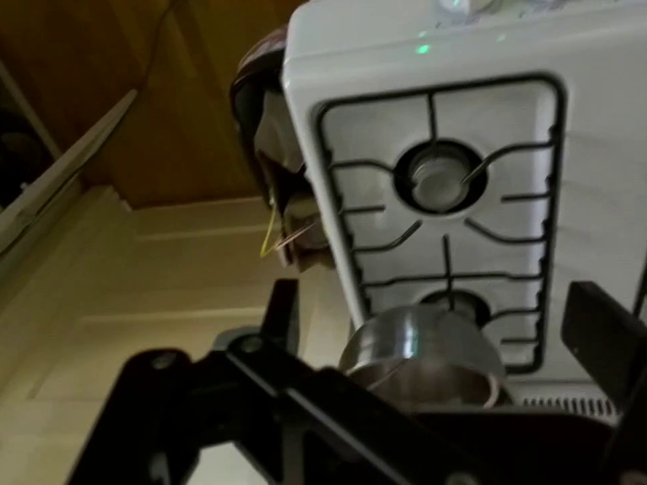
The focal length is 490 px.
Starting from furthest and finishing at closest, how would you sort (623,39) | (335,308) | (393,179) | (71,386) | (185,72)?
1. (185,72)
2. (71,386)
3. (335,308)
4. (393,179)
5. (623,39)

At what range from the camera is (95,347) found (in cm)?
129.4

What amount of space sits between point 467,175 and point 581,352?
0.378 meters

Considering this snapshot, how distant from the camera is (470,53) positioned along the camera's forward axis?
16.63 inches

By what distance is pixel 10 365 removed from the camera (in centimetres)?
128.4

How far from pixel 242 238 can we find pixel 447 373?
3.280ft

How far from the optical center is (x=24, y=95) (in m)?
1.526

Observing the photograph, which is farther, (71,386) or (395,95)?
(71,386)

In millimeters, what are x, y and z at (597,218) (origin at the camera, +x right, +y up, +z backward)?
(285, 25, -508)

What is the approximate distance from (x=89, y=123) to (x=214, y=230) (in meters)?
0.501

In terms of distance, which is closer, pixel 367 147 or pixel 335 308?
pixel 367 147

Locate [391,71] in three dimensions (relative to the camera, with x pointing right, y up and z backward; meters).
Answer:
(0.060, 0.152, -0.440)

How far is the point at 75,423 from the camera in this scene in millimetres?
1125

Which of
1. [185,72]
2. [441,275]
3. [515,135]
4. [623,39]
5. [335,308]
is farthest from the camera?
[185,72]

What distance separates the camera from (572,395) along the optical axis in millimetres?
691

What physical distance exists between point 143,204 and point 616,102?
1.575 metres

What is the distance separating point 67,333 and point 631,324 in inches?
58.10

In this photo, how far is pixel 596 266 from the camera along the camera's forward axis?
1.803 ft

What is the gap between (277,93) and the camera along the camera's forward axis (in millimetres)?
725

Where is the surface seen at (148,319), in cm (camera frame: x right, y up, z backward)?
(-46.7, -20.7, -133.3)

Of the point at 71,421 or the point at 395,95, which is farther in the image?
the point at 71,421

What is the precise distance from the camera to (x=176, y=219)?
65.83 inches
